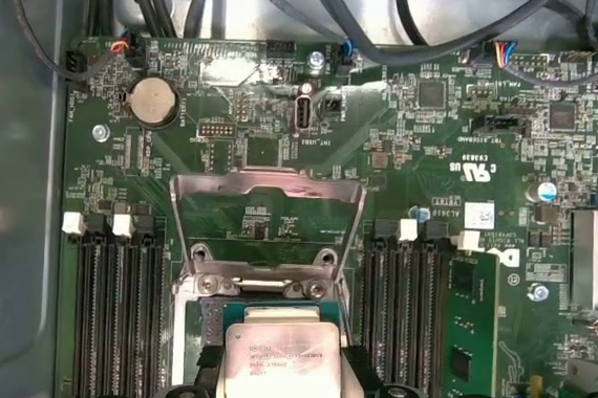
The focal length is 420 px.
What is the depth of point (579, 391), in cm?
15.2
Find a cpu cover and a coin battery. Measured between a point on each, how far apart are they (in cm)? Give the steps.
Cpu cover: at (269, 186), depth: about 18.4 cm
Coin battery: at (153, 103), depth: about 17.9 cm
Offset in the image plane: about 6.1 cm
Depth offset = 18.4 - 17.9 = 0.5 cm
Straight-line distance = sqrt(offset in the image plane^2 + depth offset^2) = sqrt(6.1^2 + 0.5^2) = 6.1 cm
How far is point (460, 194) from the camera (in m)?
0.18
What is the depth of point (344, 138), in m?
0.18
